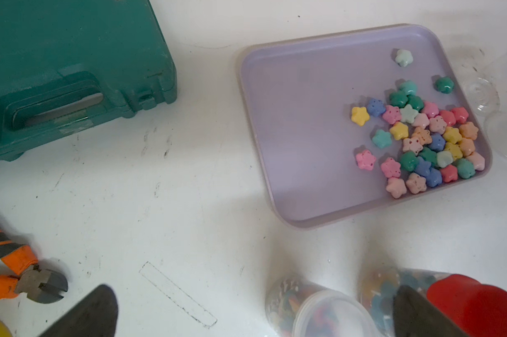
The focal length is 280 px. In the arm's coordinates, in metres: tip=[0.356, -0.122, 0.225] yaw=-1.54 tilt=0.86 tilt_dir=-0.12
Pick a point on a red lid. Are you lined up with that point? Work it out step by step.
Red lid: pixel (485, 311)
Spot straight below the gripper: (220, 274)
Error right in the image ≈ 0.171 m
Error up in the image ≈ -0.018 m
Image right, in the arm's axes = (cos(yaw), sin(yaw)) = (cos(-1.54), sin(-1.54)) = (0.031, -1.000)
Image up, in the arm's axes = (-sin(yaw), cos(yaw)) = (1.000, 0.031)
Move = error right · image right + error up · image up = 0.171 · (0.031, -1.000) + (-0.018) · (1.000, 0.031) = (-0.013, -0.172) m
Target = tip + move = (0.356, -0.122) + (-0.013, -0.172) = (0.343, -0.294) m
Distance to move = √((-0.013)² + (-0.172)²) = 0.172 m
Lined up (within 0.02 m)? 0.172 ≥ 0.02, so no
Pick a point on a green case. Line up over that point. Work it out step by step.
Green case: pixel (25, 52)
Spot straight below the gripper: (220, 274)
Error right in the image ≈ -0.200 m
Error up in the image ≈ 0.189 m
Image right, in the arm's axes = (cos(yaw), sin(yaw)) = (cos(-1.54), sin(-1.54)) = (0.031, -1.000)
Image up, in the arm's axes = (-sin(yaw), cos(yaw)) = (1.000, 0.031)
Move = error right · image right + error up · image up = -0.200 · (0.031, -1.000) + 0.189 · (1.000, 0.031) = (0.183, 0.206) m
Target = tip + move = (0.356, -0.122) + (0.183, 0.206) = (0.539, 0.084) m
Distance to move = √(0.183² + 0.206²) = 0.276 m
Lined up before moving (within 0.02 m)? 0.276 ≥ 0.02, so no
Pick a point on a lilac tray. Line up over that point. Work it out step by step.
Lilac tray: pixel (305, 79)
Spot straight below the gripper: (220, 274)
Error right in the image ≈ 0.101 m
Error up in the image ≈ 0.221 m
Image right, in the arm's axes = (cos(yaw), sin(yaw)) = (cos(-1.54), sin(-1.54)) = (0.031, -1.000)
Image up, in the arm's axes = (-sin(yaw), cos(yaw)) = (1.000, 0.031)
Move = error right · image right + error up · image up = 0.101 · (0.031, -1.000) + 0.221 · (1.000, 0.031) = (0.224, -0.094) m
Target = tip + move = (0.356, -0.122) + (0.224, -0.094) = (0.580, -0.216) m
Distance to move = √(0.224² + (-0.094)²) = 0.243 m
Lined up before moving (within 0.02 m)? 0.243 ≥ 0.02, so no
